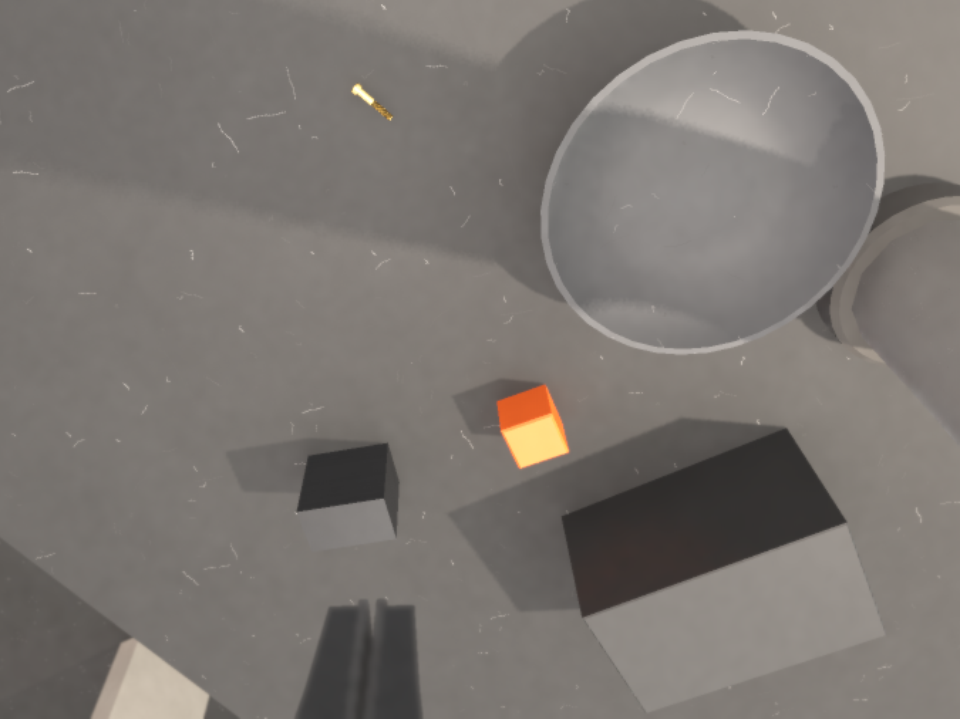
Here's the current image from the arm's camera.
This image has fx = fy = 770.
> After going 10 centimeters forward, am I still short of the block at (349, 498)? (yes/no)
Yes.
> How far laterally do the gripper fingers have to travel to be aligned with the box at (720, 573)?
Right by 13.8 centimeters.
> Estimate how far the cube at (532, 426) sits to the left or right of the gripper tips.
Right by 4.7 centimeters.
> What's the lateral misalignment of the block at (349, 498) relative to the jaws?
Left by 4.5 centimeters.
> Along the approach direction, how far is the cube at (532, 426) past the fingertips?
Roughly 24.8 centimeters.
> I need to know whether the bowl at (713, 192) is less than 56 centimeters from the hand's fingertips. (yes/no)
Yes.
